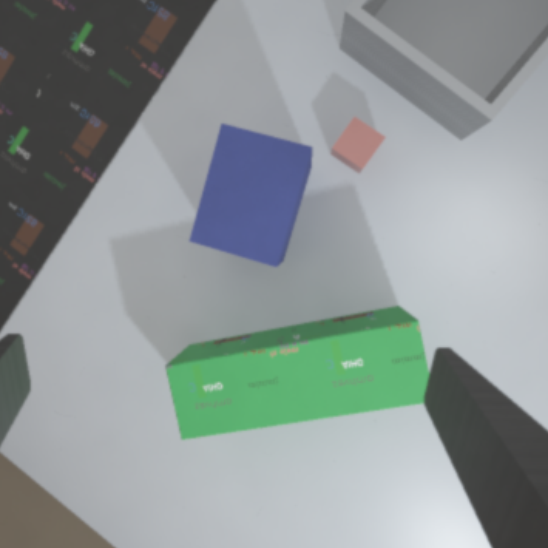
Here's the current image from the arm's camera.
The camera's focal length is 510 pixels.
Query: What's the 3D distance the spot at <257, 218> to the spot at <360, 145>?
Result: 0.089 meters
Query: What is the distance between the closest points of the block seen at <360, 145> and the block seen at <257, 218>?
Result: 0.014 meters
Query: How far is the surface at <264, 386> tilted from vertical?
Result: 90°
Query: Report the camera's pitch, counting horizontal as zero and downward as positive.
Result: 84°
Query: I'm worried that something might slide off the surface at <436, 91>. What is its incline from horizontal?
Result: 90°
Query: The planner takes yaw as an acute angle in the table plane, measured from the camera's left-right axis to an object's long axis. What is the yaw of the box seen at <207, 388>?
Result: 12°
